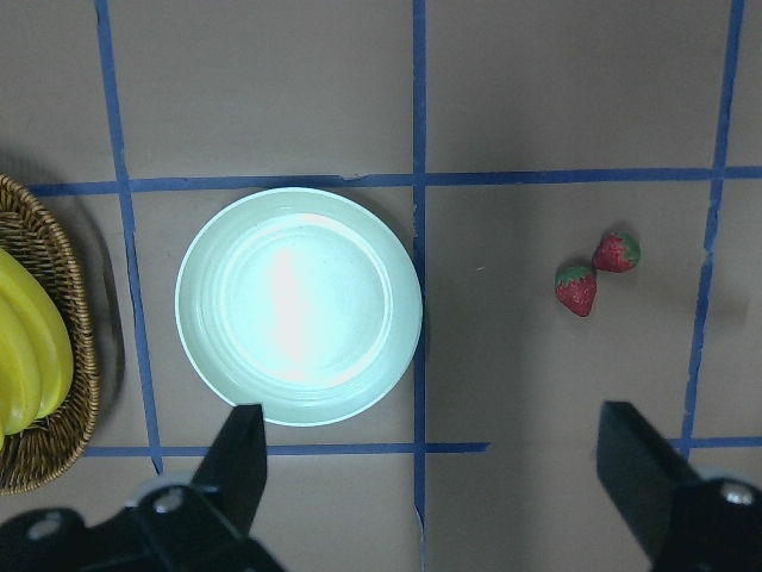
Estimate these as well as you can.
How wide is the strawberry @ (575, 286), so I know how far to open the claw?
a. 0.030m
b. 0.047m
a

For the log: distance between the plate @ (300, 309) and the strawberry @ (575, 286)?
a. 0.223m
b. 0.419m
a

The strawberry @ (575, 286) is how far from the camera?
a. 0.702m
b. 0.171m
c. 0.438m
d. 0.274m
c

